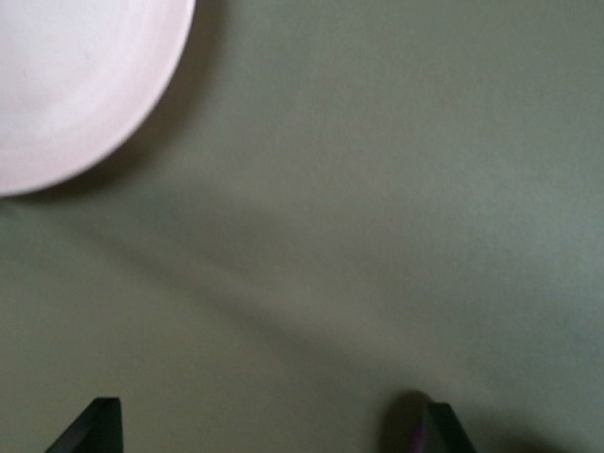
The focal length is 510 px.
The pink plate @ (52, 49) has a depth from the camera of 23.3 cm.
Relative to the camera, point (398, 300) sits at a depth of 26.1 cm.
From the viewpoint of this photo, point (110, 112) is 22.9 cm away.
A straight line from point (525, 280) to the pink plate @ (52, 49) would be 25.2 cm long.
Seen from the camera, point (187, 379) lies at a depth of 27.1 cm.
